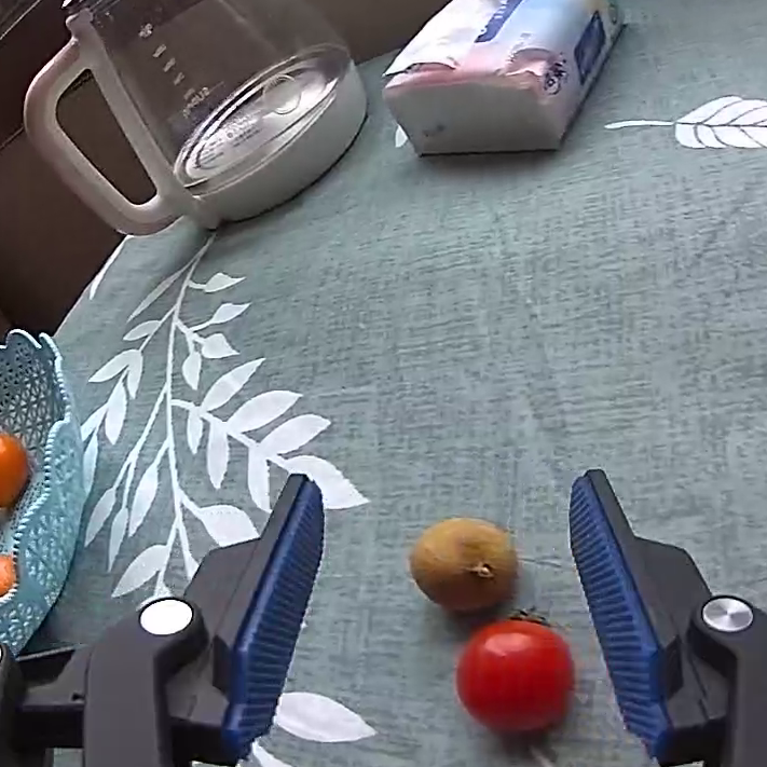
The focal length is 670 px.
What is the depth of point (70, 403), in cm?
25.8
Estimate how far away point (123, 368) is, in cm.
34.8
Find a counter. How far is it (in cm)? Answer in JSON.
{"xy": [668, 299], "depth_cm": 21.7}
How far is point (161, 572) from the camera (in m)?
0.24
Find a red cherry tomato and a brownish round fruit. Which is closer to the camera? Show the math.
Red cherry tomato: pixel (517, 676), depth ≈ 13.9 cm
Brownish round fruit: pixel (463, 563), depth ≈ 16.7 cm
Depths: 13.9 < 16.7
Answer: red cherry tomato
